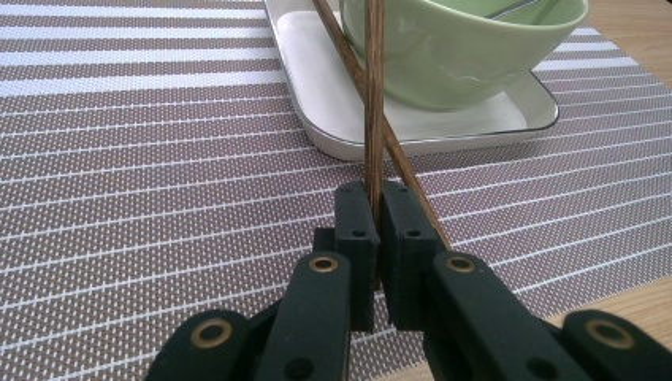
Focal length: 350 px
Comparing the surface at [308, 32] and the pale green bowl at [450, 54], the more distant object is the surface at [308, 32].
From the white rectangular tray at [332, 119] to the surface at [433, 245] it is 117 millimeters.
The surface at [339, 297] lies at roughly 63 millimeters from the camera.
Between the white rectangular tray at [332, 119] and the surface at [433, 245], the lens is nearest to the surface at [433, 245].
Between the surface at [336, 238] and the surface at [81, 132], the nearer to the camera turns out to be the surface at [336, 238].
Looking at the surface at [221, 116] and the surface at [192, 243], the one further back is the surface at [221, 116].
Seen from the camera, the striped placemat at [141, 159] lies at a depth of 149 millimeters.
